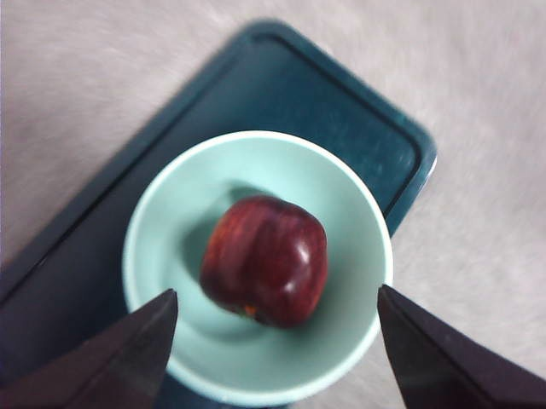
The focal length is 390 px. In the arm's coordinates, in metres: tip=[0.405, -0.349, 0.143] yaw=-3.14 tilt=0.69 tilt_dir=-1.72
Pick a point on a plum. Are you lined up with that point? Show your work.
Plum: at (265, 260)
Where the gripper would land, going straight down: (265, 311)
Offset right in the image ~ 0.000 m
Offset up in the image ~ 0.023 m
Image right, in the arm's axes = (cos(yaw), sin(yaw)) = (cos(-3.14), sin(-3.14)) = (-1.000, -0.002)
Image up, in the arm's axes = (-sin(yaw), cos(yaw)) = (0.002, -1.000)
Move = offset right * image right + offset up * image up = 0.000 * (-1.000, -0.002) + 0.023 * (0.002, -1.000) = (0.000, -0.023) m
New position = tip + move = (0.405, -0.349) + (0.000, -0.023) = (0.405, -0.372) m
Length of the move = sqrt(0.000**2 + (-0.023)**2) = 0.023 m
Lined up (within 0.02 m)? 0.023 >= 0.02, so no
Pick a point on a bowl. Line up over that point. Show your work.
Bowl: at (154, 247)
Where the gripper would land, going straight down: (265, 311)
Offset right in the image ~ -0.055 m
Offset up in the image ~ 0.030 m
Image right, in the arm's axes = (cos(yaw), sin(yaw)) = (cos(-3.14), sin(-3.14)) = (-1.000, -0.002)
Image up, in the arm's axes = (-sin(yaw), cos(yaw)) = (0.002, -1.000)
Move = offset right * image right + offset up * image up = -0.055 * (-1.000, -0.002) + 0.030 * (0.002, -1.000) = (0.055, -0.030) m
New position = tip + move = (0.405, -0.349) + (0.055, -0.030) = (0.460, -0.379) m
Length of the move = sqrt(0.055**2 + (-0.030)**2) = 0.063 m
Lined up before moving (within 0.02 m)? 0.063 >= 0.02, so no
